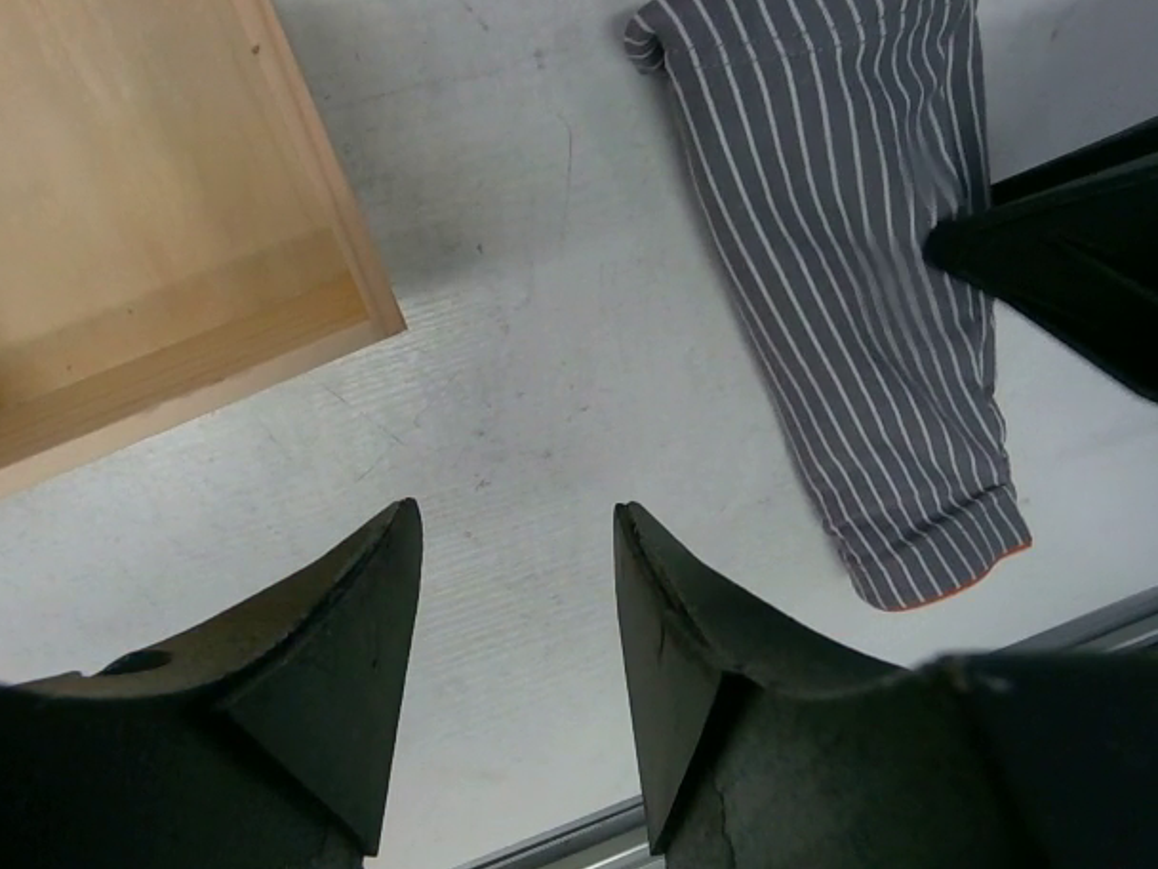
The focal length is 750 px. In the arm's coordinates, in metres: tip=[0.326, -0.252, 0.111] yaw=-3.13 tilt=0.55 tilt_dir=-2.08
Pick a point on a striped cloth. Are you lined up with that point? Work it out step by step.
Striped cloth: pixel (825, 80)
Going straight down, the gripper lands at: (443, 364)
Offset right in the image ~ 0.114 m
Offset up in the image ~ 0.081 m
Image right, in the arm's axes = (cos(yaw), sin(yaw)) = (cos(-3.13), sin(-3.13)) = (-1.000, -0.012)
Image up, in the arm's axes = (-sin(yaw), cos(yaw)) = (0.012, -1.000)
Move = offset right * image right + offset up * image up = 0.114 * (-1.000, -0.012) + 0.081 * (0.012, -1.000) = (-0.113, -0.082) m
New position = tip + move = (0.326, -0.252) + (-0.113, -0.082) = (0.213, -0.334) m
Distance to move = sqrt((-0.113)**2 + (-0.082)**2) = 0.140 m
Lined up (within 0.02 m)? 0.140 >= 0.02, so no
